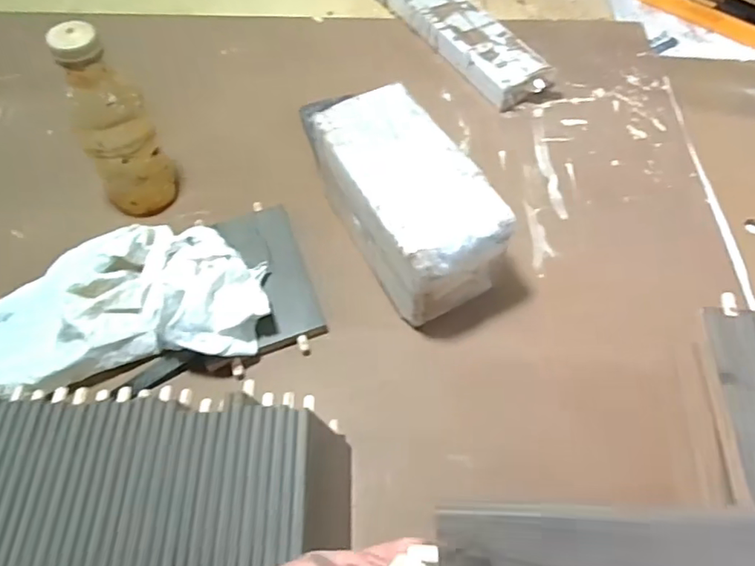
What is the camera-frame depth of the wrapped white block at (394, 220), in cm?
56.1
